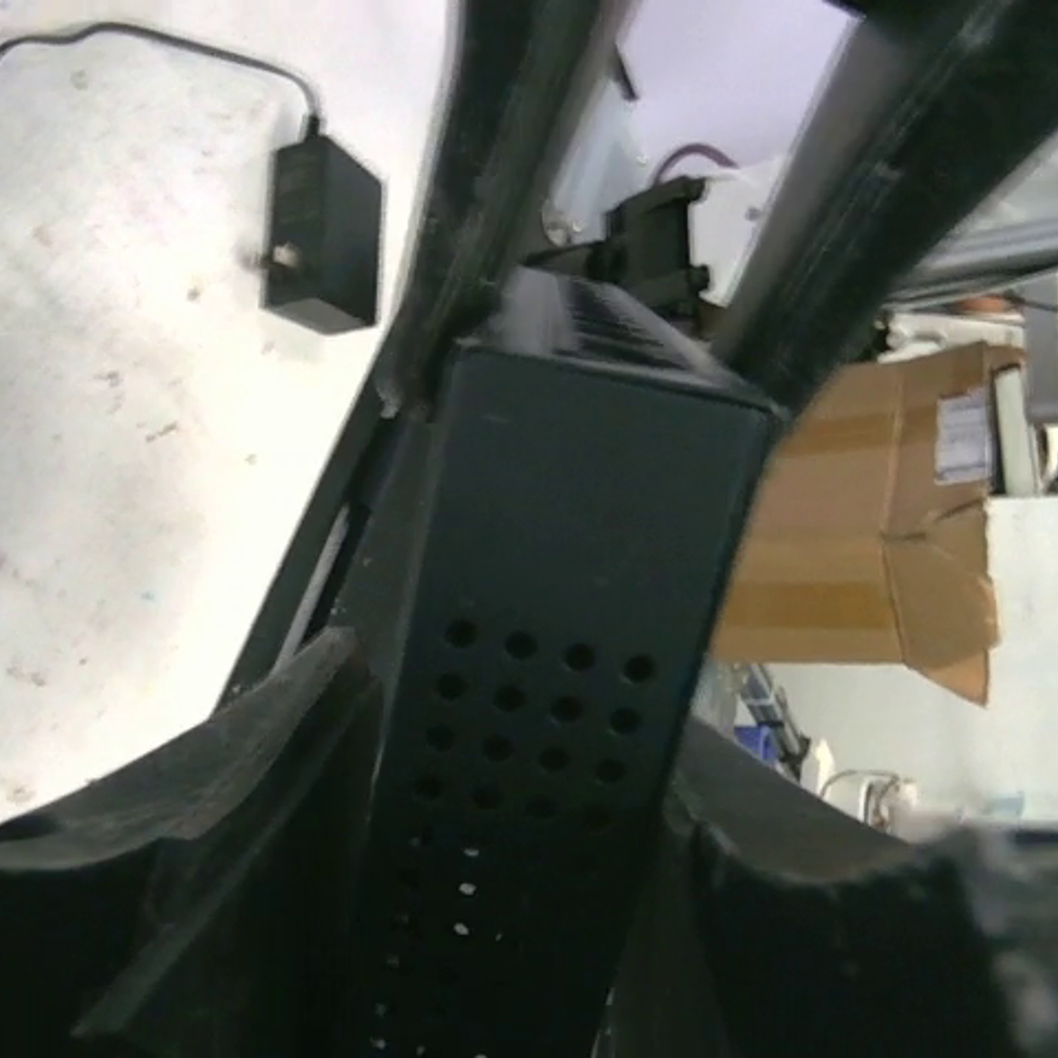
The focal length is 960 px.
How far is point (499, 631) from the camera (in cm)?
7.5
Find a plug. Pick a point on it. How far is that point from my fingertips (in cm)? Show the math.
Where the fingertips would meet: at (475, 649), depth ≈ 14.9 cm
Plug: at (329, 192), depth ≈ 40.5 cm
Forward = object depth − fingertip depth = 40.5 − 14.9 = 25.6 cm
Right of the fingertips ≈ -7.1 cm
Down from the fingertips ≈ -16.5 cm
Distance = √(forward² + right² + down²) = √(25.6² + (-7.1)² + (-16.5)²) = 31.3 cm
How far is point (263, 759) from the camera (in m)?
0.090
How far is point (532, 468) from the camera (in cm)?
7.3
